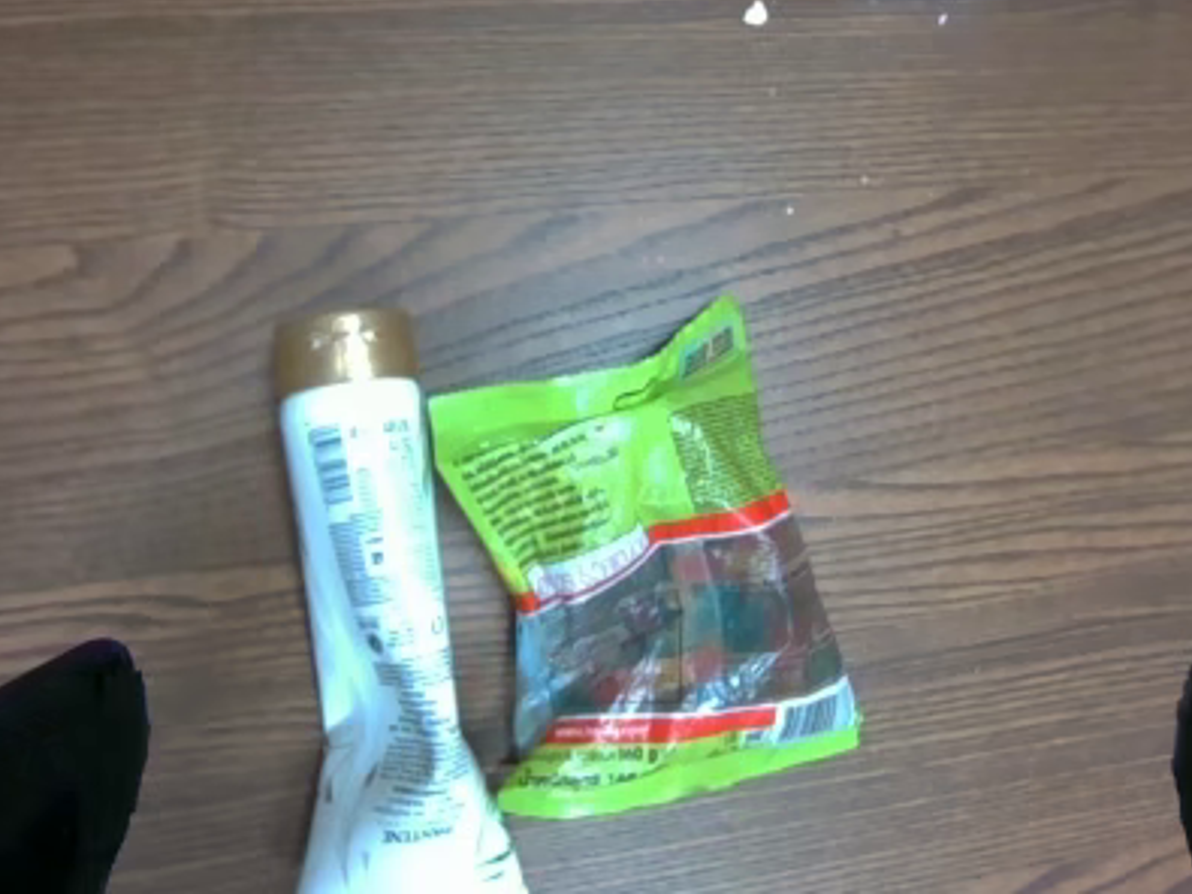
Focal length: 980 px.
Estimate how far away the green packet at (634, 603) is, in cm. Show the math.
Actual span ~ 15.3 cm
Edges: (568, 378), (690, 792)
Apparent span = sqrt((690 - 568)**2 + (792 - 378)**2) = 432 px
Distance = focal length * actual span / apparent span = 980 * 15.3 / 432 = 34.7 cm
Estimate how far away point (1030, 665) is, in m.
0.40
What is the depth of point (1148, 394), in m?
0.43
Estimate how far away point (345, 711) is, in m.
0.33
